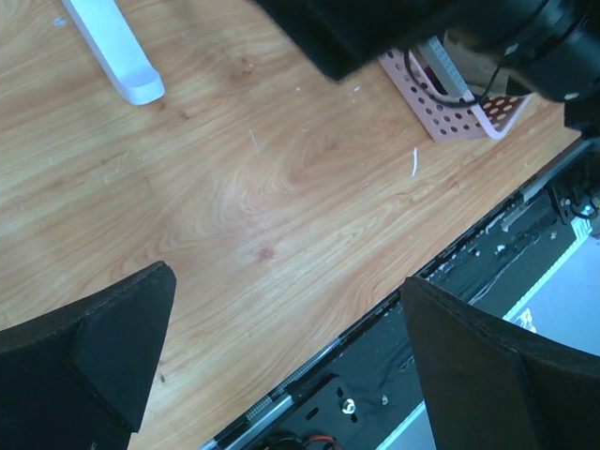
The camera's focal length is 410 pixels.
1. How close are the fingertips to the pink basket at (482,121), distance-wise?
Approx. 325 millimeters.
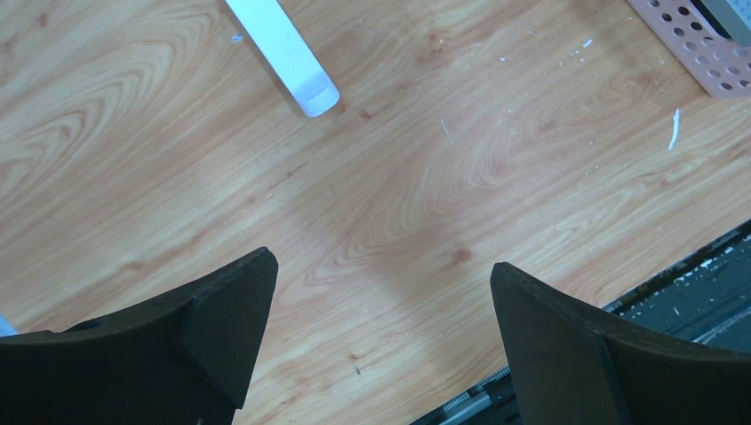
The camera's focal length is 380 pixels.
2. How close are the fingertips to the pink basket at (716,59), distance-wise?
Approx. 309 millimeters.
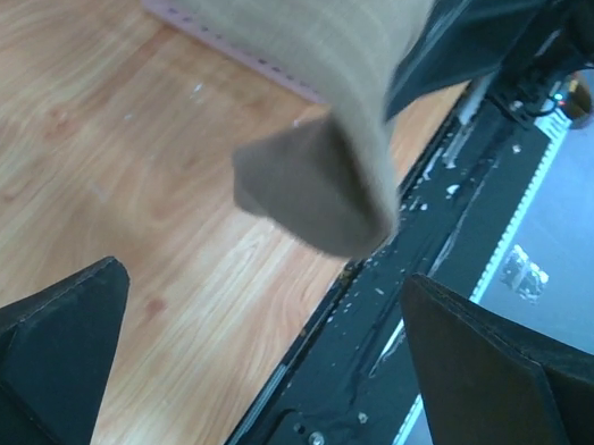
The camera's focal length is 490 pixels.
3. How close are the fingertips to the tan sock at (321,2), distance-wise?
Approx. 82 millimeters.
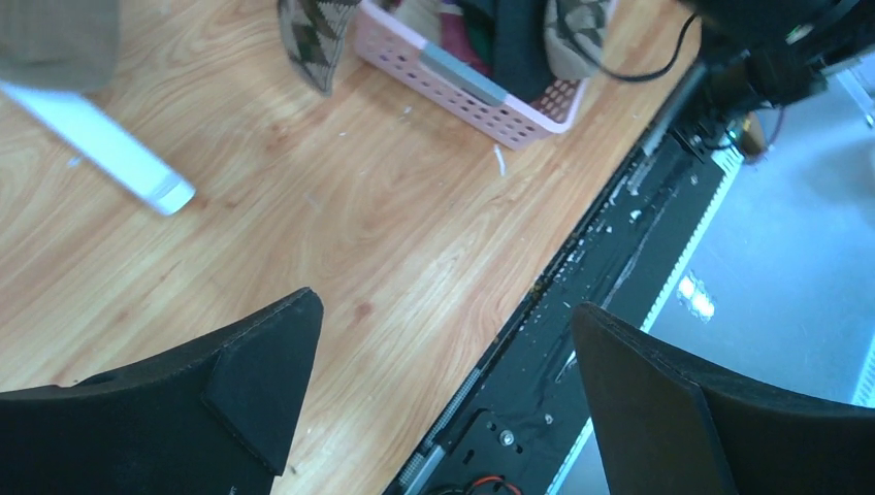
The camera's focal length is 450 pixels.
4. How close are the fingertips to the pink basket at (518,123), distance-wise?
Approx. 303 millimeters.
